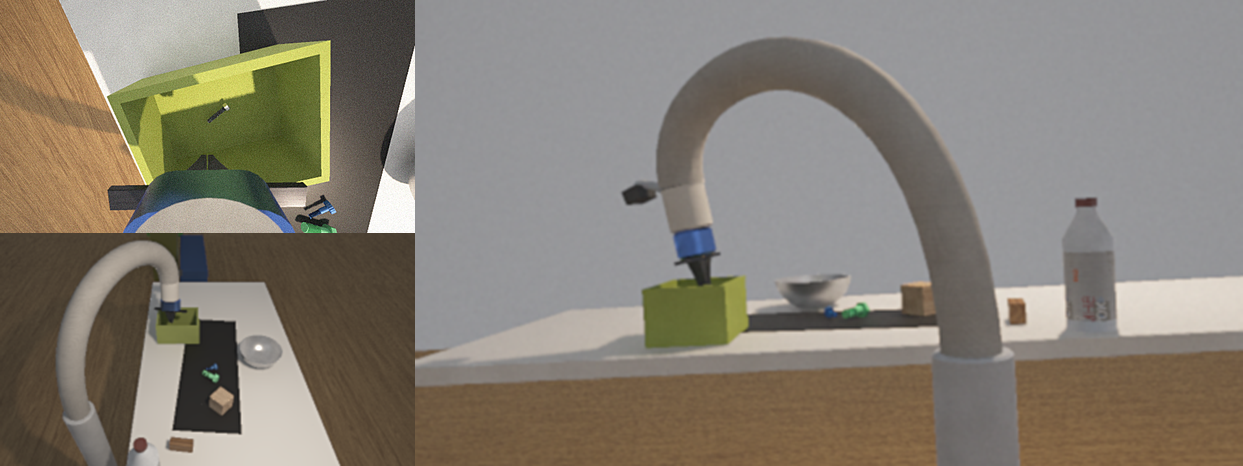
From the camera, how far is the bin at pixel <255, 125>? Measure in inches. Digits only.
9.2
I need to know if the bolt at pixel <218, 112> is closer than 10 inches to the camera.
Yes.
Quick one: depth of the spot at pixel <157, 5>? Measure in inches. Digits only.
7.4
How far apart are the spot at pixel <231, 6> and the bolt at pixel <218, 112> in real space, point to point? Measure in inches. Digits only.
4.6
